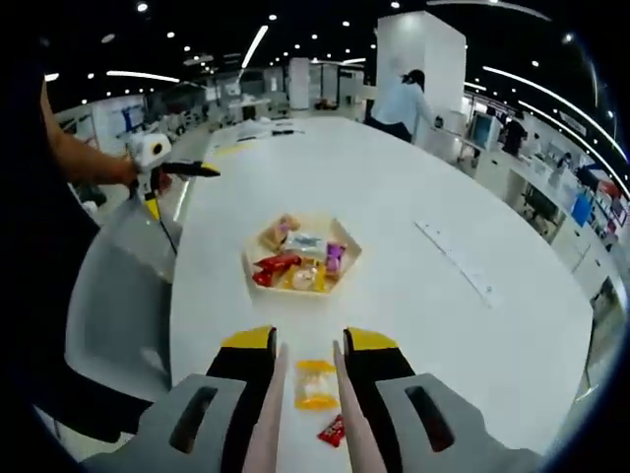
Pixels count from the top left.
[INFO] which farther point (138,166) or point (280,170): point (280,170)
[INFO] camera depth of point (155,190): 34.0 centimeters
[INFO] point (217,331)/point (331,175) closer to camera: point (217,331)
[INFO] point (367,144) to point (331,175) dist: 51.1 centimeters
